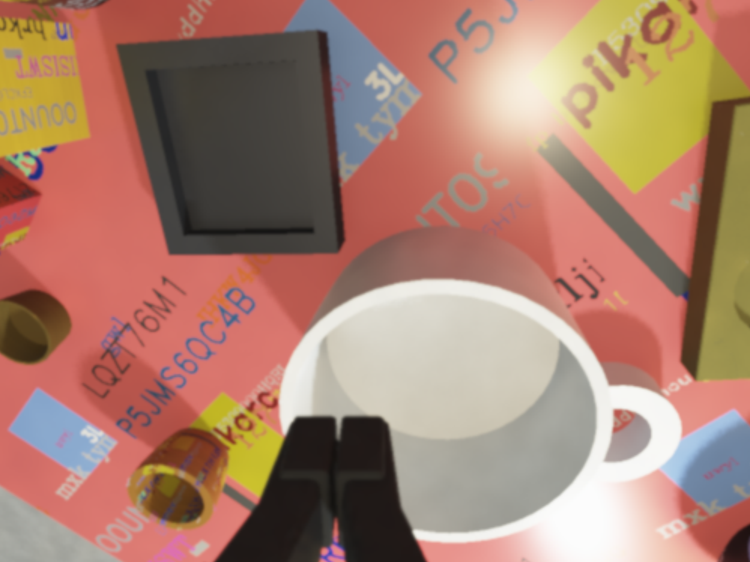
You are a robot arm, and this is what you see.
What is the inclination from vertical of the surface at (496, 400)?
~90 degrees

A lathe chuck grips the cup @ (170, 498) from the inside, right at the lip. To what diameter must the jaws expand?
~36 mm

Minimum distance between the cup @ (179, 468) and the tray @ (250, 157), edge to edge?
~107 mm

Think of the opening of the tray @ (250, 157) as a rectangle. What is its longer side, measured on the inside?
~63 mm

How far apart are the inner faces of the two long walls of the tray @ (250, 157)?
~56 mm

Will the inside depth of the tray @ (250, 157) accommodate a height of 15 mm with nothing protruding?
No

